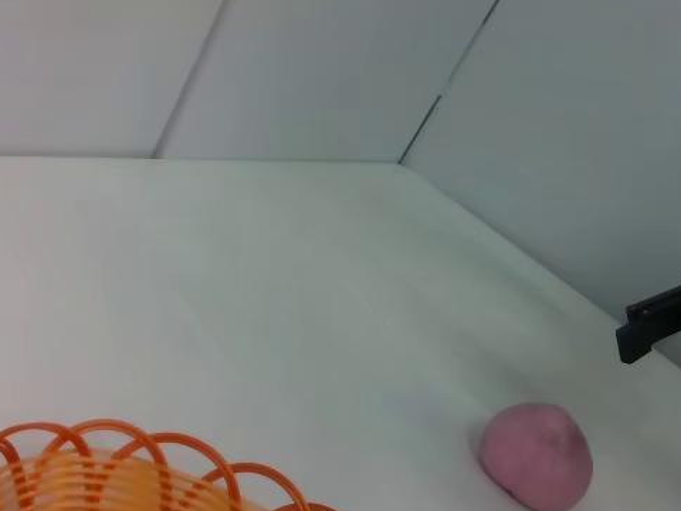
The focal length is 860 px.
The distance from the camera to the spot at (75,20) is 501 mm.
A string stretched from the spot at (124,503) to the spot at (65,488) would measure 21 mm.
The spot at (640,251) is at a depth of 821 mm.
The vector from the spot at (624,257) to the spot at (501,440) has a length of 414 mm.
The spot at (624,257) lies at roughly 830 mm from the camera.
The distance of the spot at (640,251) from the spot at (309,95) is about 350 mm.
